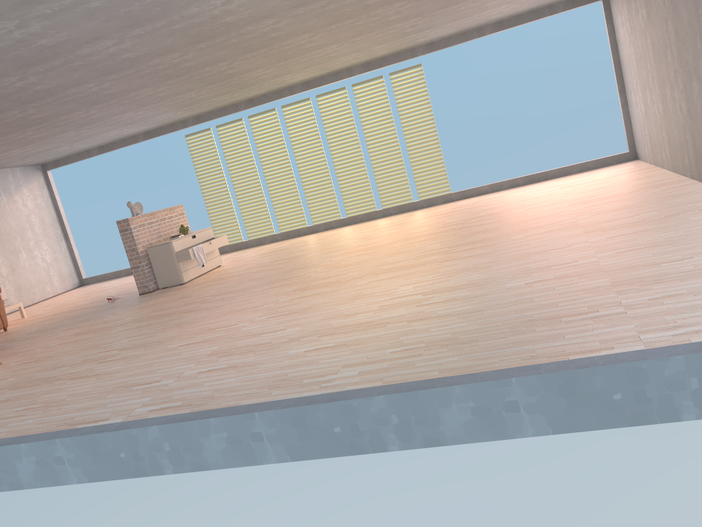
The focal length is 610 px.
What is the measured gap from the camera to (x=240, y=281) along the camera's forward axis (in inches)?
284

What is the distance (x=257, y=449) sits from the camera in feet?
8.39

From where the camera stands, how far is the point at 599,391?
2.12 metres

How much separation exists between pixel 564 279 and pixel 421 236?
3321 mm

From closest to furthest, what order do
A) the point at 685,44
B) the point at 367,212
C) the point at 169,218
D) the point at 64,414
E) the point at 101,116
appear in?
the point at 64,414 → the point at 685,44 → the point at 101,116 → the point at 169,218 → the point at 367,212

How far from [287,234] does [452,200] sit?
294cm

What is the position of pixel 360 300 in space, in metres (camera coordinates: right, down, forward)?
(0.07, 0.28, 4.63)

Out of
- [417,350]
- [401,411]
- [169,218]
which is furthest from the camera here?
[169,218]

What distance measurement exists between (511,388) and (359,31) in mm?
5910

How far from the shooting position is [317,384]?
3064 millimetres

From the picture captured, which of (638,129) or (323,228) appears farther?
(323,228)

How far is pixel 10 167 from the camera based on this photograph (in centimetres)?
1094

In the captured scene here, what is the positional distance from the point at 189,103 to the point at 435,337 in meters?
7.05

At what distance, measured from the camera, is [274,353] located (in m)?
3.82

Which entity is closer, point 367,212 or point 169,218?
point 169,218

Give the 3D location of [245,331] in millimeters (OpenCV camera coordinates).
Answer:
(-801, 514, 4626)

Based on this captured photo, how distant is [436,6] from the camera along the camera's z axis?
6.91 m

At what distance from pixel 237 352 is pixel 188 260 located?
472 cm

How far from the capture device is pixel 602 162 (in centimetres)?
913

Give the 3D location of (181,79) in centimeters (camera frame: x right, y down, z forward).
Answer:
(-203, -219, 727)

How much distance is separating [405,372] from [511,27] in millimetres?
7629

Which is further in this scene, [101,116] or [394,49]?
[394,49]

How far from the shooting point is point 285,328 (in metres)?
4.39
